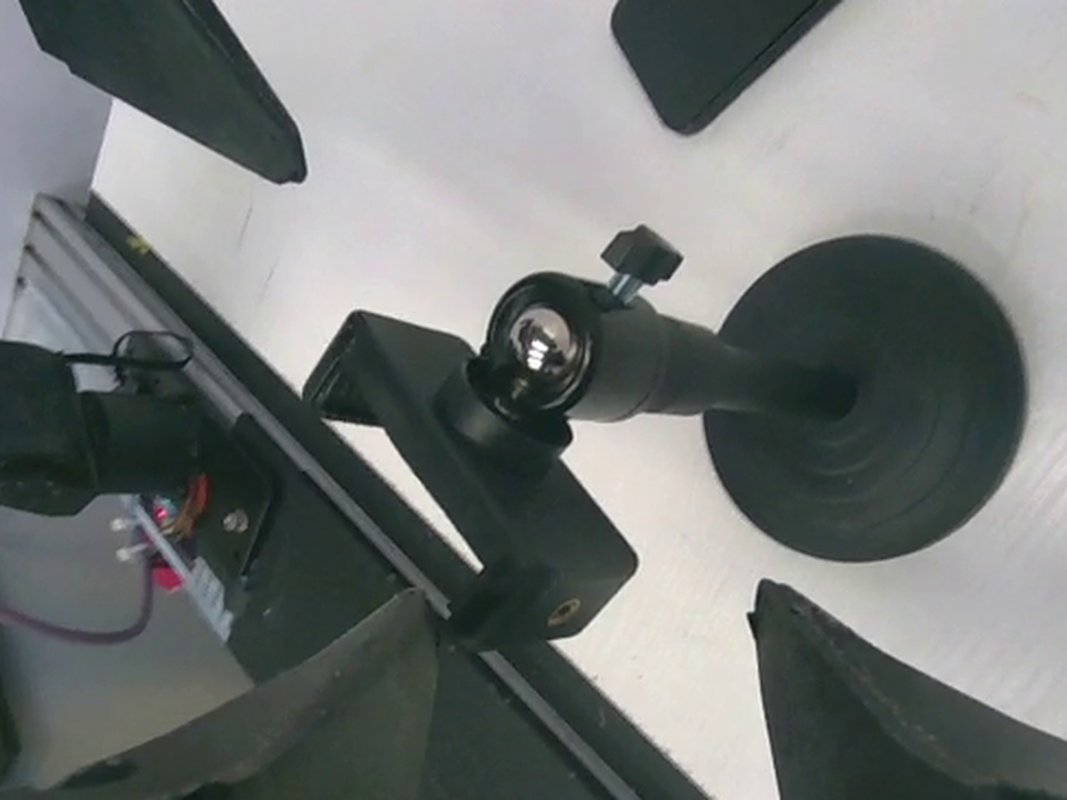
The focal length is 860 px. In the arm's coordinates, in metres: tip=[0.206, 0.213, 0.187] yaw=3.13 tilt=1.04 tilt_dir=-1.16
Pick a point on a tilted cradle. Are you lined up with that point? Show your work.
Tilted cradle: at (487, 489)
Where the gripper would land if lowered straight down: (887, 560)
Error right in the picture ~ -0.015 m
Error up in the picture ~ 0.020 m
Picture right, in the arm's axes = (cos(yaw), sin(yaw)) = (cos(3.13), sin(3.13)) = (-1.000, 0.012)
Picture up, in the arm's axes = (-sin(yaw), cos(yaw)) = (-0.012, -1.000)
Move = error right * picture right + error up * picture up = -0.015 * (-1.000, 0.012) + 0.020 * (-0.012, -1.000) = (0.015, -0.020) m
New position = tip + move = (0.206, 0.213) + (0.015, -0.020) = (0.221, 0.193) m
Length of the move = sqrt(0.015**2 + (-0.020)**2) = 0.025 m
Lined up (within 0.02 m)? 0.025 >= 0.02, so no
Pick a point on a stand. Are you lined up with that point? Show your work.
Stand: at (868, 402)
Where the gripper would land if lowered straight down: (887, 560)
Error right in the picture ~ -0.005 m
Error up in the picture ~ 0.054 m
Picture right, in the arm's axes = (cos(yaw), sin(yaw)) = (cos(3.13), sin(3.13)) = (-1.000, 0.012)
Picture up, in the arm's axes = (-sin(yaw), cos(yaw)) = (-0.012, -1.000)
Move = error right * picture right + error up * picture up = -0.005 * (-1.000, 0.012) + 0.054 * (-0.012, -1.000) = (0.004, -0.054) m
New position = tip + move = (0.206, 0.213) + (0.004, -0.054) = (0.210, 0.159) m
Length of the move = sqrt(0.004**2 + (-0.054)**2) = 0.054 m
Lined up (within 0.02 m)? 0.054 >= 0.02, so no
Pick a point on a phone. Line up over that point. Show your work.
Phone: at (743, 29)
Where the gripper would land if lowered straight down: (887, 560)
Error right in the picture ~ -0.047 m
Error up in the picture ~ 0.195 m
Picture right, in the arm's axes = (cos(yaw), sin(yaw)) = (cos(3.13), sin(3.13)) = (-1.000, 0.012)
Picture up, in the arm's axes = (-sin(yaw), cos(yaw)) = (-0.012, -1.000)
Move = error right * picture right + error up * picture up = -0.047 * (-1.000, 0.012) + 0.195 * (-0.012, -1.000) = (0.045, -0.196) m
New position = tip + move = (0.206, 0.213) + (0.045, -0.196) = (0.251, 0.017) m
Length of the move = sqrt(0.045**2 + (-0.196)**2) = 0.201 m
Lined up before the move (within 0.02 m)? 0.201 >= 0.02, so no
